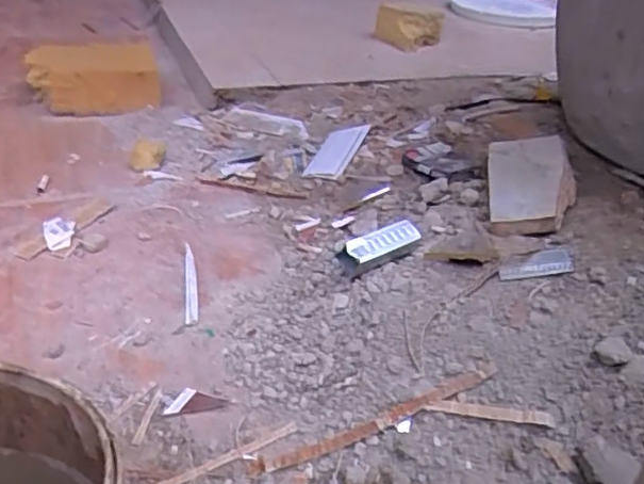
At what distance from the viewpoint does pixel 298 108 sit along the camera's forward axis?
104.3 cm

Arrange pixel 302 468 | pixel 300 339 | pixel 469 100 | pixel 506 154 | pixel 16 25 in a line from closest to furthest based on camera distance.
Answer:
pixel 302 468 < pixel 300 339 < pixel 506 154 < pixel 469 100 < pixel 16 25

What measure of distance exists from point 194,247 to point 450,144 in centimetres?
38.8

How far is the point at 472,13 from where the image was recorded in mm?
1472

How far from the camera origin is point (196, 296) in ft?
2.227

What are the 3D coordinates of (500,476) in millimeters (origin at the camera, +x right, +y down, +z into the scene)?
(136, 178, 500)

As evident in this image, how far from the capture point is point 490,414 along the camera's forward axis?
532 millimetres

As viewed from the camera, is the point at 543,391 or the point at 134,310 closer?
the point at 543,391

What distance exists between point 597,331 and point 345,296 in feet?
0.775

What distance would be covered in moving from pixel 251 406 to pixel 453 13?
3.920 feet

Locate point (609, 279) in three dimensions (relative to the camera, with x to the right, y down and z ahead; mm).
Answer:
(272, 36, 621)

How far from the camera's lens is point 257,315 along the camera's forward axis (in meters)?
0.660

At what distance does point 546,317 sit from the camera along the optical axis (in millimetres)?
597

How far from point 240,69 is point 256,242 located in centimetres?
46.3

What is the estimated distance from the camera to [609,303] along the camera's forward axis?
602 mm

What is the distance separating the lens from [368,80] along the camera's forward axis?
1.151 m

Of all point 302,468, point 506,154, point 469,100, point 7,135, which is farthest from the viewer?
point 469,100

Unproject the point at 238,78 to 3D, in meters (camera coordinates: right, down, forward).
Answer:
(-0.143, -0.282, 1.120)

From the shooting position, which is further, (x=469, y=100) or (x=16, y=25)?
(x=16, y=25)

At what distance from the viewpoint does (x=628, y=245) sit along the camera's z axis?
2.226ft

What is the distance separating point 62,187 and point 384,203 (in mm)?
418

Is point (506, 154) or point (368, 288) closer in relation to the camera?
point (368, 288)

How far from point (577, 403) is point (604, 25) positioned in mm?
481
